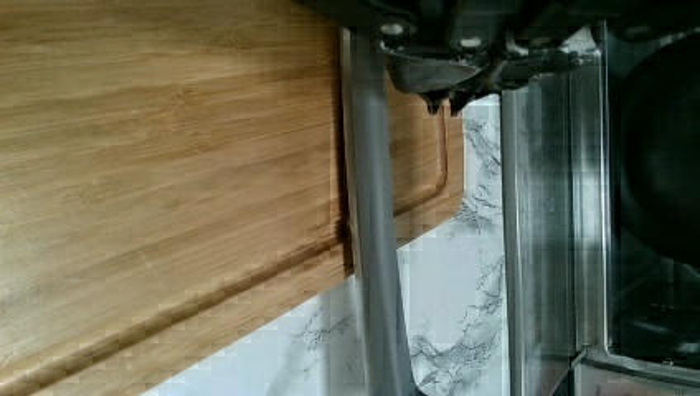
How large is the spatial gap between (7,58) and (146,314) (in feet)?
0.249

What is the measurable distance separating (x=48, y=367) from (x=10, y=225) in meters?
0.038

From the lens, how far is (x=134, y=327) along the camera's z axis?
0.477 ft

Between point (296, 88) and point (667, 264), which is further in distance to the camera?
point (667, 264)

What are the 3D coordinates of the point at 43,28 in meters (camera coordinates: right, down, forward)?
(-0.079, -0.041, 0.129)

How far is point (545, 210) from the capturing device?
1.084 feet

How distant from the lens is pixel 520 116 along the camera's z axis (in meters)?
0.326

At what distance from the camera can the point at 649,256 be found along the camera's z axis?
1.408 feet

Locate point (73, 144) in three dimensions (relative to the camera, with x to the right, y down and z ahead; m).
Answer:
(-0.074, -0.013, 0.134)

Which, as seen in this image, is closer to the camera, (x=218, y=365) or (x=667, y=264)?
(x=218, y=365)

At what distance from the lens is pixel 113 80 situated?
0.140 metres

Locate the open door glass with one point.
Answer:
(545, 248)

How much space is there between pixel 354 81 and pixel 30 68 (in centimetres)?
10.1

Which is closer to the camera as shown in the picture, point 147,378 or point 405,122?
point 147,378

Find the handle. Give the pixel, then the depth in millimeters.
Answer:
(375, 248), 191 millimeters

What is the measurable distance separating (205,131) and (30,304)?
0.067 meters

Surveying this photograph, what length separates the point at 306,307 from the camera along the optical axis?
8.40 inches

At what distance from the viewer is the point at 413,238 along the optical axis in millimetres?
230

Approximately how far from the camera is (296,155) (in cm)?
18.5
